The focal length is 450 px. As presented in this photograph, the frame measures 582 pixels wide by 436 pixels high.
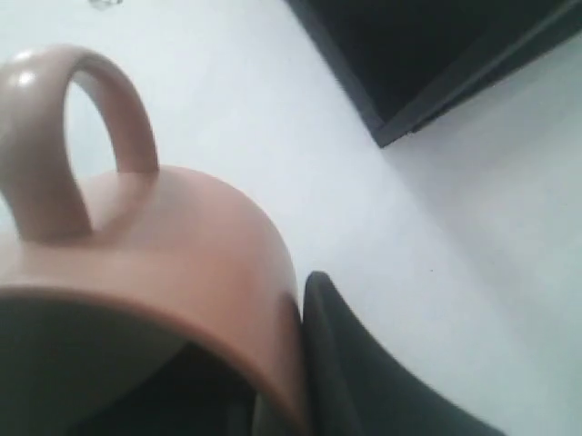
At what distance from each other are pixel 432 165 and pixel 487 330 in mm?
108

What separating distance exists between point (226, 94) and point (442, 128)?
147mm

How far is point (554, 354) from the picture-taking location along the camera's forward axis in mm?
277

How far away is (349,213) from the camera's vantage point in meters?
0.28

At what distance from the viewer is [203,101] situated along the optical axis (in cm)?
28.7

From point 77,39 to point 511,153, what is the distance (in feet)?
0.97

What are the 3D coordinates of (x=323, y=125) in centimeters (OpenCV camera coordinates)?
(2.2, -4.8, 29.5)

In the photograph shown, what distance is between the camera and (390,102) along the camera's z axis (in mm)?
271

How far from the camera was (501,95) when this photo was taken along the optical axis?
319mm

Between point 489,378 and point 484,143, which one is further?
point 484,143

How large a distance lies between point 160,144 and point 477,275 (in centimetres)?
21.3

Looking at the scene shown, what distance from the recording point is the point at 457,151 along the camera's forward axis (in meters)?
0.30

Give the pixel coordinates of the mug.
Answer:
[173,236]

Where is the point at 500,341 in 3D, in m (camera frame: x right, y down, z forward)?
(0.128, 0.087, 0.274)

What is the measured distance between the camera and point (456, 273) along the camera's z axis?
0.28 m

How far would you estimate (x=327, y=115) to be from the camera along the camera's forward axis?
29.7cm

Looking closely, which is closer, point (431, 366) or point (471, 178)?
point (431, 366)
